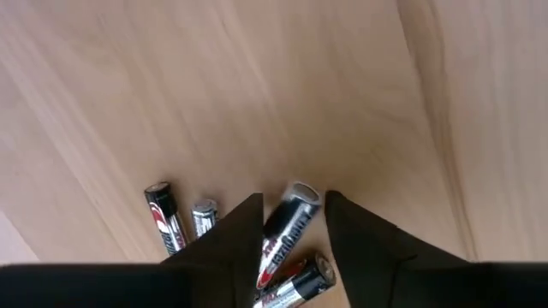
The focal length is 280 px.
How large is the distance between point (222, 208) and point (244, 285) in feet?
0.156

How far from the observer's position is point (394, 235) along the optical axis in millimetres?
70

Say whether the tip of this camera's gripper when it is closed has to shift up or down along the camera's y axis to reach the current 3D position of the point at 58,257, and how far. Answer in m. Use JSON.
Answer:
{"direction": "down", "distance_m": 0.028}

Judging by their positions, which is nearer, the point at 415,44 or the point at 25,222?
the point at 415,44

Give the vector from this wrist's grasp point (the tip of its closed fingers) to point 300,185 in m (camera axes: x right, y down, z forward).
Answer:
(-0.002, -0.009, -0.009)

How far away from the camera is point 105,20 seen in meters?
0.090

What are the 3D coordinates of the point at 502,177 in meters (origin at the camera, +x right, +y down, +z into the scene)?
(0.075, 0.007, 0.091)

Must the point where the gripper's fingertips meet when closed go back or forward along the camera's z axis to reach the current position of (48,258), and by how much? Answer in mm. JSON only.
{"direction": "forward", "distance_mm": 20}

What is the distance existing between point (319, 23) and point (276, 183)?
55mm

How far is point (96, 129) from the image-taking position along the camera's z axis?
0.340ft

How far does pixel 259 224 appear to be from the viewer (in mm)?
82

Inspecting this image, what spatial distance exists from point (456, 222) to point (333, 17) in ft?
0.269

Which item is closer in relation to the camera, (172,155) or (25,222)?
(172,155)

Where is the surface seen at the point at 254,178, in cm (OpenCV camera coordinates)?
(-0.8, 0.8, 10.2)

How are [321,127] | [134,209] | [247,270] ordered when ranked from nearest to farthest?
[247,270] → [321,127] → [134,209]

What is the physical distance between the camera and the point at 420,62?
83 mm

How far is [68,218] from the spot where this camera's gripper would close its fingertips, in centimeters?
10.2

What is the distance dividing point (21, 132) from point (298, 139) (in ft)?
0.356

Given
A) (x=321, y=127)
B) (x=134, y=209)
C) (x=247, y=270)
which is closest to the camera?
(x=247, y=270)

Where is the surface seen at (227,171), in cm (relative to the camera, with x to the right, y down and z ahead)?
(-1.8, 0.5, 10.3)

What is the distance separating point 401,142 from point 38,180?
5.65 inches

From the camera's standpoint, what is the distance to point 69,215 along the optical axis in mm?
119

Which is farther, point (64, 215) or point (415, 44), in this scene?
point (64, 215)

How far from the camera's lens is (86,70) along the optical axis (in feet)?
0.317

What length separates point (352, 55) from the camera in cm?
8.4

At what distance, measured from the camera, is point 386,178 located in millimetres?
96

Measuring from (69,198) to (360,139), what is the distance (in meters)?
0.120
